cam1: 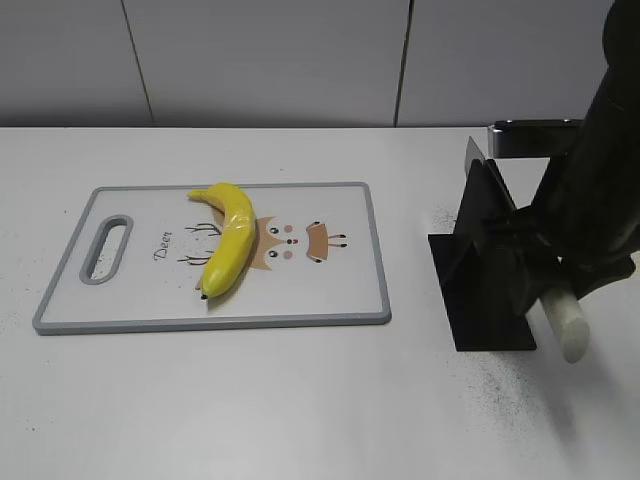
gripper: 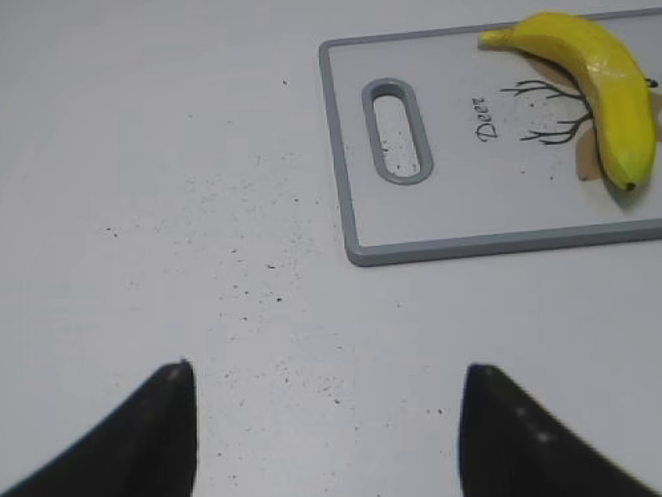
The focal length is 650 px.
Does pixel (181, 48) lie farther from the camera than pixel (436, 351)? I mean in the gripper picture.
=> Yes.
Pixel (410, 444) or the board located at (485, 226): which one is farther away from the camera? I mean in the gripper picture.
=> The board located at (485, 226).
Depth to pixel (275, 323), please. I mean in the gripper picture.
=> 38.1 cm.
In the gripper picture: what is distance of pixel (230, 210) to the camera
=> 43.4 cm.
